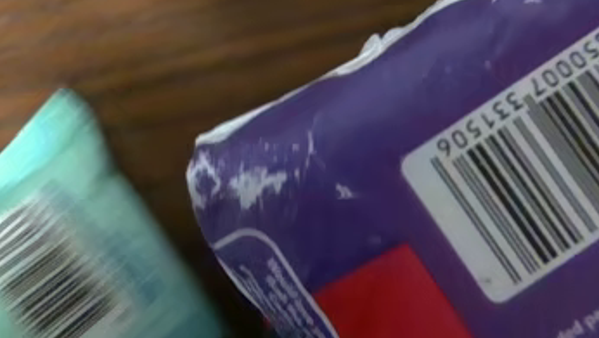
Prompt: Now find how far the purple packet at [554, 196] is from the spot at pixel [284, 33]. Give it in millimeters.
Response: Best guess: 65 mm.

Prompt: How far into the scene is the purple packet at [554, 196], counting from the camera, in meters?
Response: About 0.071 m from the camera.

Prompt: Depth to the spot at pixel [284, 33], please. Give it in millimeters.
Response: Maybe 117 mm.

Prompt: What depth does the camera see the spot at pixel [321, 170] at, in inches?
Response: The camera is 2.9 in from the spot at pixel [321, 170].

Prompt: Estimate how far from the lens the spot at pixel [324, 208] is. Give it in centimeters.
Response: I'd estimate 7.3 cm.

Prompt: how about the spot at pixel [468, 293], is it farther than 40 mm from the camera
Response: yes

